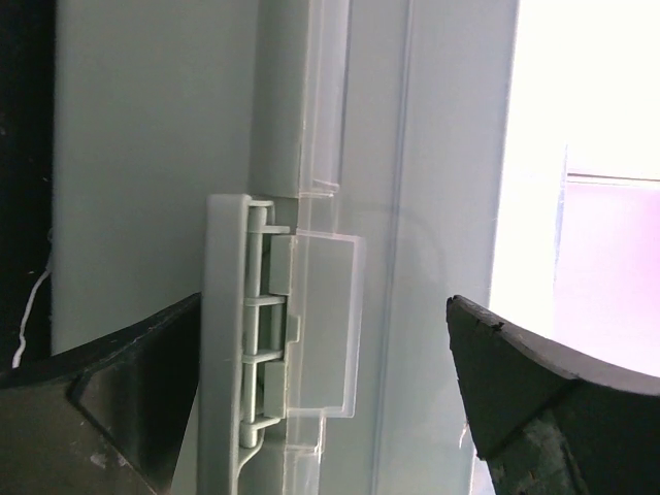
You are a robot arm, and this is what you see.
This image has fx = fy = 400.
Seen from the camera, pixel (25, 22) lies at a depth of 0.149 metres.
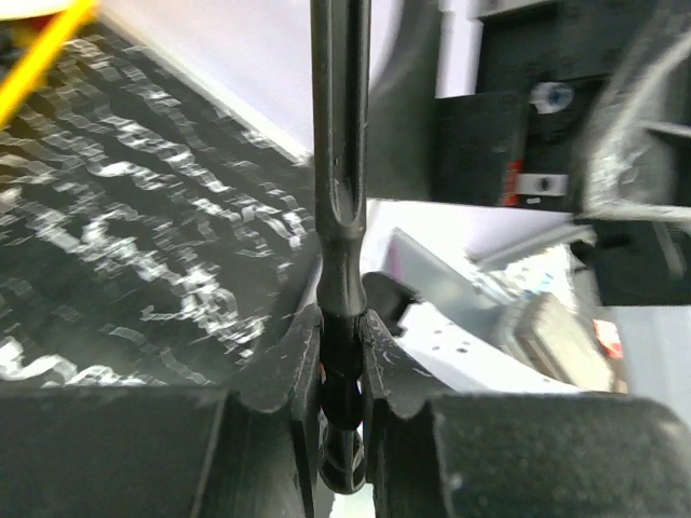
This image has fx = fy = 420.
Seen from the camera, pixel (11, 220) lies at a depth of 0.394 metres.
